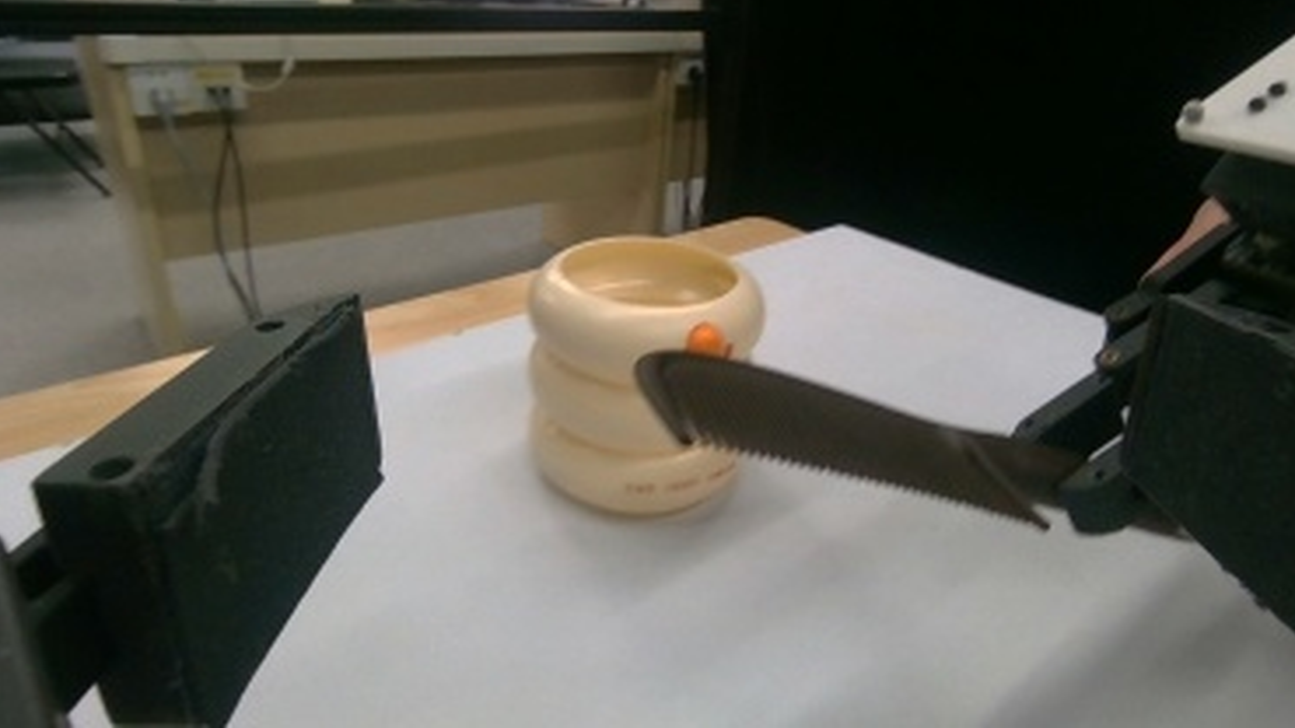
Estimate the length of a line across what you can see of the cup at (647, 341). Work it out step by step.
Actual size ≈ 12.8 cm
Opposite edges: (647, 236), (647, 512)
Apparent size = 512 − 236 = 276 px
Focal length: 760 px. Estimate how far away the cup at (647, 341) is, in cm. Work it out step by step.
Distance from the camera = focal length × actual size ÷ apparent size = 760 × 12.8 ÷ 276 = 35.2 cm
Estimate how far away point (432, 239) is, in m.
2.371
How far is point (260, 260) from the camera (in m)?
2.154
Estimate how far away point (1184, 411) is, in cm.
8.7
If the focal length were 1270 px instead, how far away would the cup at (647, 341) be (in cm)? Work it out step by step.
Distance from the camera = focal length × actual size ÷ apparent size = 1270 × 12.8 ÷ 276 = 58.9 cm
